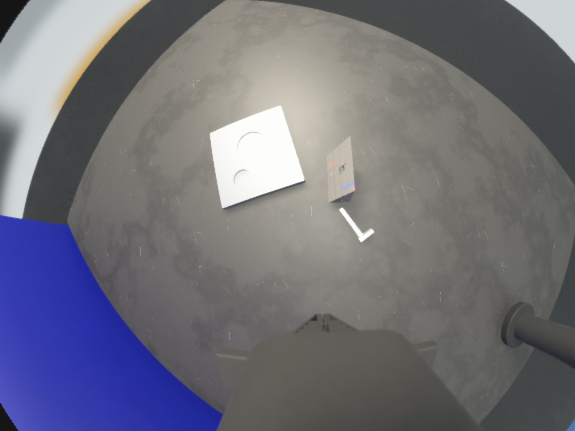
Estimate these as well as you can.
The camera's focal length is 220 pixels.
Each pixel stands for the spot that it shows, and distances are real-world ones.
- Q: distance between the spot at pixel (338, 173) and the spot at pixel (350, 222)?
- ~7.0 centimetres
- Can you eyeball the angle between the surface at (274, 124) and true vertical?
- ~90 degrees
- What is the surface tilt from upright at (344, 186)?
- ~25 degrees
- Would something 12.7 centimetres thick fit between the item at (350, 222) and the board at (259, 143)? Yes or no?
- no
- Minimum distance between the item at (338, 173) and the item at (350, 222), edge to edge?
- ~0.8 centimetres
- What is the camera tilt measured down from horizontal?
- ~77 degrees
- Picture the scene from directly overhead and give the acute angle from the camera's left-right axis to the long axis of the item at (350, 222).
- ~55 degrees
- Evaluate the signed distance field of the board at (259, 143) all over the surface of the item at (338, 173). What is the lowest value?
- ~3.3 centimetres
